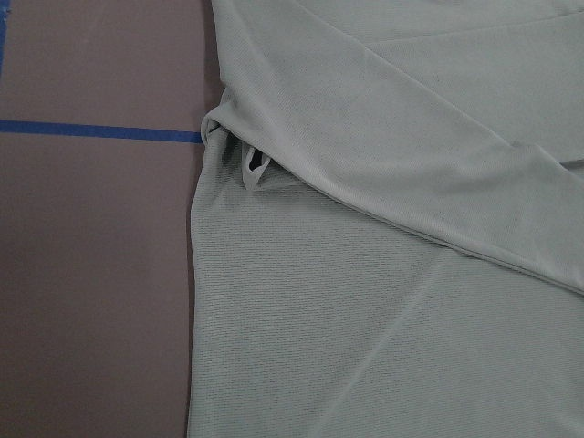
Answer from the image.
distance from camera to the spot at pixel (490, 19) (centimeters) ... 47.9
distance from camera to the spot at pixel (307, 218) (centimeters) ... 37.5
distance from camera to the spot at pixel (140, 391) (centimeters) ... 31.5
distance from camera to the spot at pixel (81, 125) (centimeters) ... 34.5
